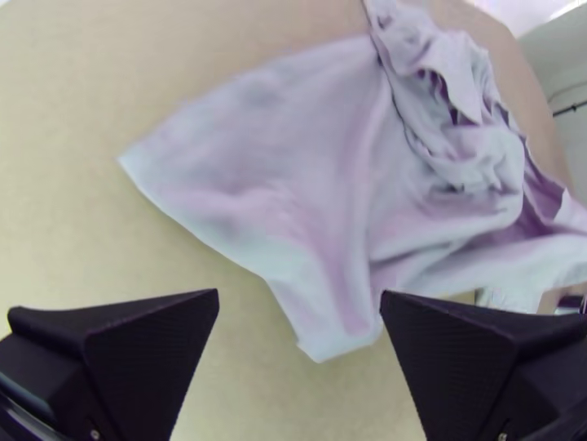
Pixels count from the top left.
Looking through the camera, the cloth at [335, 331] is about 18 centimeters away.
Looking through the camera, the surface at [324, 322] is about 18 centimeters away.
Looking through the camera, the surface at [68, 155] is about 14 centimeters away.
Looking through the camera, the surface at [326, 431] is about 18 centimeters away.
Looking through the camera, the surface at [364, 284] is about 19 centimeters away.
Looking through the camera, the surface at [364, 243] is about 19 centimeters away.
